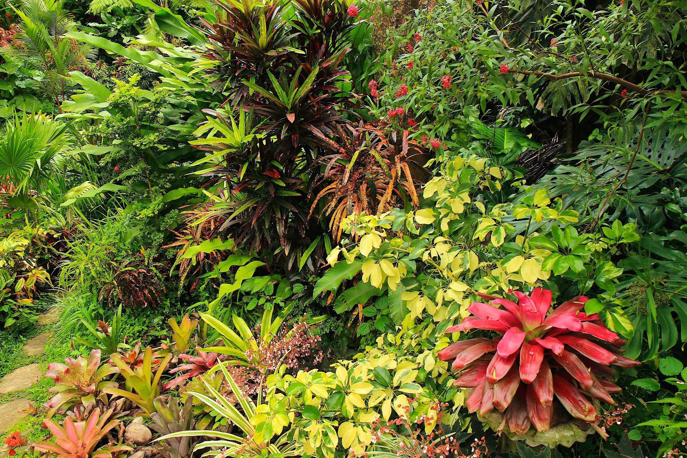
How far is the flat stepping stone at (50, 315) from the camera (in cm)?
377.5
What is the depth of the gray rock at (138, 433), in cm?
218.2
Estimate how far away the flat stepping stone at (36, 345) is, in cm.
346.5
